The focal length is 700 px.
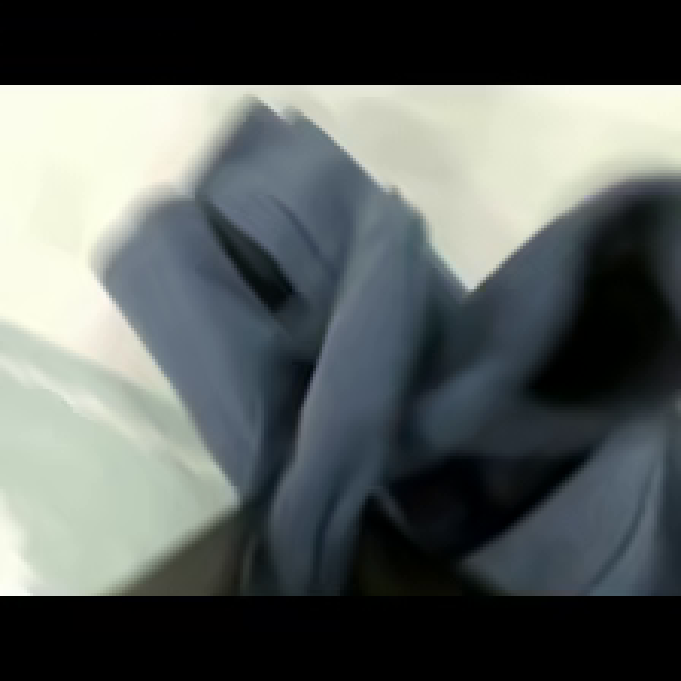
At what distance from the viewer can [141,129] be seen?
33.2 centimetres

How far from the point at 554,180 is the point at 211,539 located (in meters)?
0.190

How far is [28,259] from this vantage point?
0.357 meters

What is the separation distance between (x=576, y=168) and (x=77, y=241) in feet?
0.751

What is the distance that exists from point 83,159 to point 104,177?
0.017 m

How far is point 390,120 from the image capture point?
11.34 inches

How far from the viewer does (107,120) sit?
13.39 inches

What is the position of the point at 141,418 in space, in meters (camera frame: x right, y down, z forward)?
(-0.073, 0.018, 0.328)

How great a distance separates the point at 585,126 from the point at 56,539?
0.298 meters

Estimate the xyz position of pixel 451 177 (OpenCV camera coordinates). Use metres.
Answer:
(0.062, -0.080, 0.278)

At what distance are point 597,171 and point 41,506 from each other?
0.292 meters

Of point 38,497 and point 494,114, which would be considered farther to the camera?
point 38,497

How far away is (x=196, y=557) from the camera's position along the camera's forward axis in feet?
0.493

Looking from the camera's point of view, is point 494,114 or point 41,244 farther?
point 41,244

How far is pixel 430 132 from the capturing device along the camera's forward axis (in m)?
0.282

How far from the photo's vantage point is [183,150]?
32.2cm

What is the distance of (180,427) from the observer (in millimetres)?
319

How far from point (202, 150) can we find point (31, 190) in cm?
10.0

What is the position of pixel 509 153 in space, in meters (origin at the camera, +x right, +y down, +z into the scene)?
(0.082, -0.087, 0.270)

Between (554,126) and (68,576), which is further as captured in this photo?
(68,576)

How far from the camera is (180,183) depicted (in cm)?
32.2
